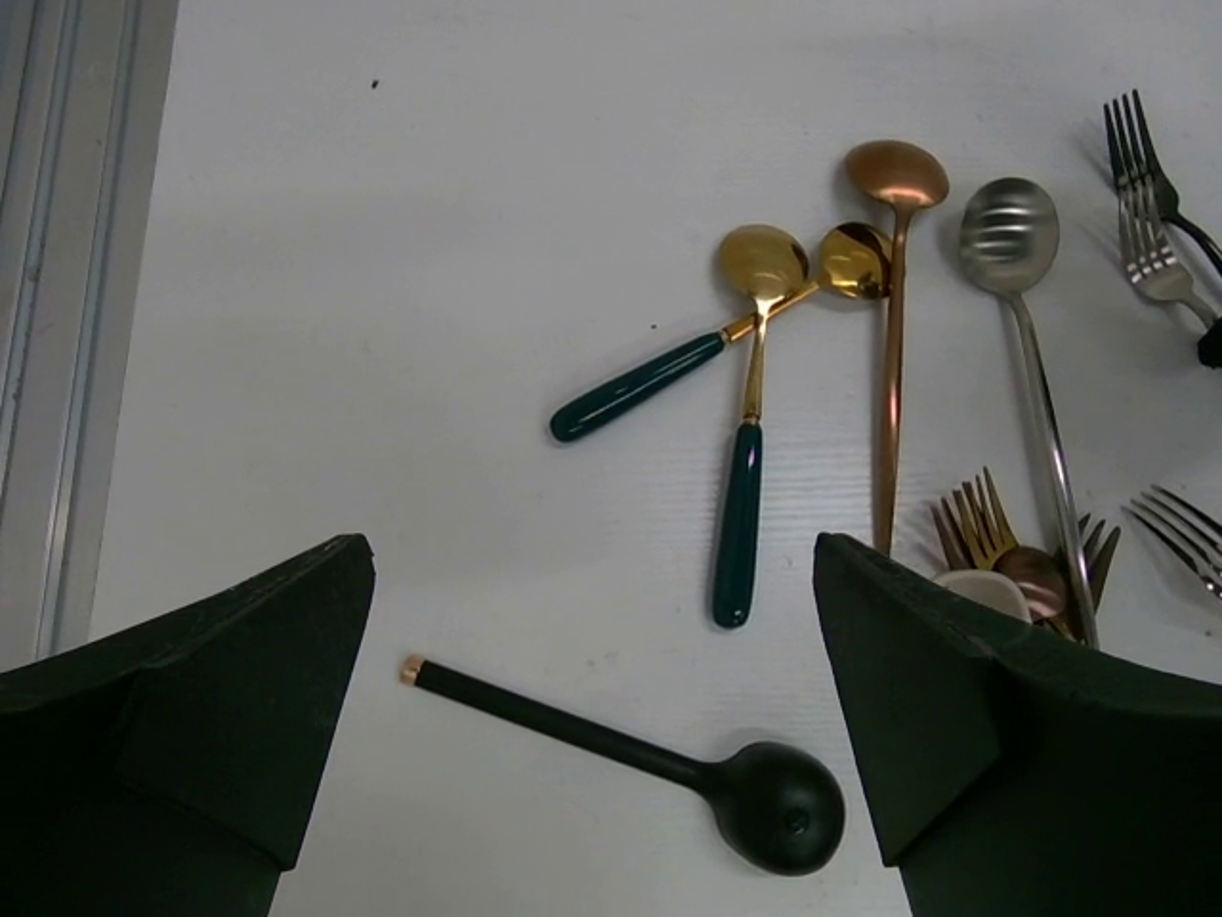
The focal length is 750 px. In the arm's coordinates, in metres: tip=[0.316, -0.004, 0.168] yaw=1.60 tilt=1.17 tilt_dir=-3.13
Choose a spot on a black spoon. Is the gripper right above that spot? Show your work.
Black spoon: at (778, 803)
Spot straight below the gripper: (586, 619)
Error right in the picture ~ 0.070 m
Error up in the picture ~ -0.067 m
Picture right, in the arm's axes = (cos(yaw), sin(yaw)) = (cos(1.60), sin(1.60)) = (-0.029, 1.000)
Picture up, in the arm's axes = (-sin(yaw), cos(yaw)) = (-1.000, -0.029)
Move = error right * picture right + error up * picture up = 0.070 * (-0.029, 1.000) + (-0.067) * (-1.000, -0.029) = (0.065, 0.072) m
New position = tip + move = (0.316, -0.004) + (0.065, 0.072) = (0.381, 0.068) m
Length of the move = sqrt(0.065**2 + 0.072**2) = 0.097 m
Lined up (within 0.02 m)? 0.097 >= 0.02, so no
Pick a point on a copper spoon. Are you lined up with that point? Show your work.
Copper spoon: at (898, 172)
Spot straight below the gripper: (586, 619)
Error right in the picture ~ 0.141 m
Error up in the picture ~ 0.199 m
Picture right, in the arm's axes = (cos(yaw), sin(yaw)) = (cos(1.60), sin(1.60)) = (-0.029, 1.000)
Picture up, in the arm's axes = (-sin(yaw), cos(yaw)) = (-1.000, -0.029)
Move = error right * picture right + error up * picture up = 0.141 * (-0.029, 1.000) + 0.199 * (-1.000, -0.029) = (-0.203, 0.135) m
New position = tip + move = (0.316, -0.004) + (-0.203, 0.135) = (0.113, 0.131) m
Length of the move = sqrt((-0.203)**2 + 0.135**2) = 0.244 m
Lined up (within 0.02 m)? 0.244 >= 0.02, so no
